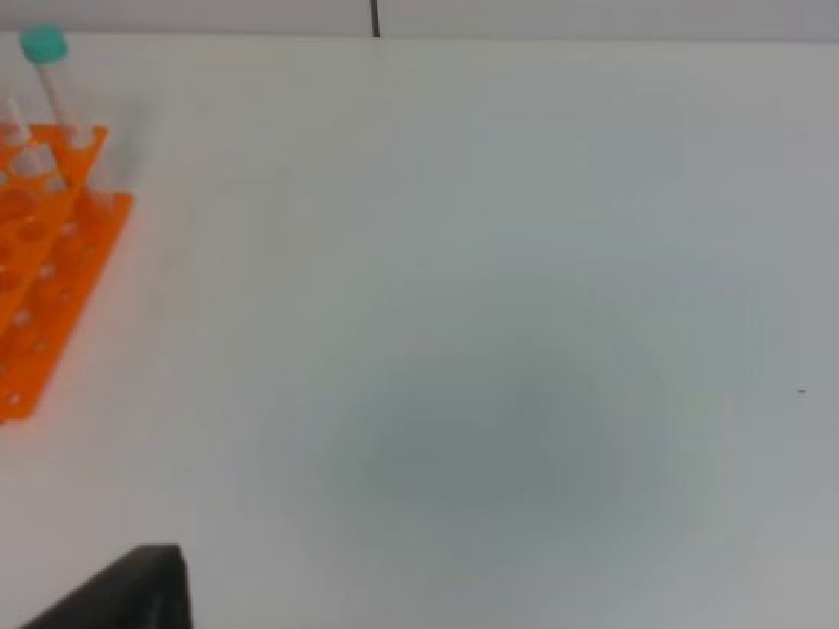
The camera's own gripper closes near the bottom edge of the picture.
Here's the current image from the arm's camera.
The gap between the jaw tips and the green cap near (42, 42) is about 0.440m.
